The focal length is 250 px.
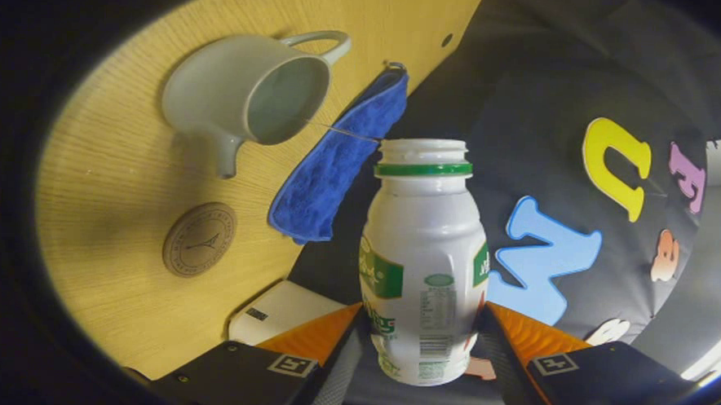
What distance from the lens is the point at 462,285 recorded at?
0.093m

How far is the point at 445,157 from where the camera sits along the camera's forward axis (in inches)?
3.78

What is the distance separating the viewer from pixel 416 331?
0.102 meters

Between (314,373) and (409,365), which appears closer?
(314,373)

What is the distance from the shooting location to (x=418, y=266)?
0.094 m

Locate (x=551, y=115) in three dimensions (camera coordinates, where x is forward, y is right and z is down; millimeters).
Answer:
(470, 493, -295)

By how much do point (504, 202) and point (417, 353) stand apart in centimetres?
48.1

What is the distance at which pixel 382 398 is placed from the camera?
39.9cm

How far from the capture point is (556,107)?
465mm

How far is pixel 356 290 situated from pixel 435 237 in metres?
0.445

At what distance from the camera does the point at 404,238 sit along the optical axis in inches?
3.80

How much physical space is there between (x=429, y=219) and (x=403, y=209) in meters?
0.012

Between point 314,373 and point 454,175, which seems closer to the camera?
point 314,373

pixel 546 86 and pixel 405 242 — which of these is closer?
pixel 405 242

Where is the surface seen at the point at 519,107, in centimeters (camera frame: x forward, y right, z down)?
(49.4, 39.3, -29.9)

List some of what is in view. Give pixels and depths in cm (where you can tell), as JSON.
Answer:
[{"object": "white water bottle", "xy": [422, 239]}, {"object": "folded blue cloth", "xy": [333, 158]}, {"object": "white box", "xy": [276, 311], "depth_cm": 37.1}, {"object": "white teapot", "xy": [242, 89]}, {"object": "round brown coaster", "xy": [199, 239], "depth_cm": 20.7}]

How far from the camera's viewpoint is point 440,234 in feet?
0.304

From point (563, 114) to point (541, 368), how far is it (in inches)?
28.91
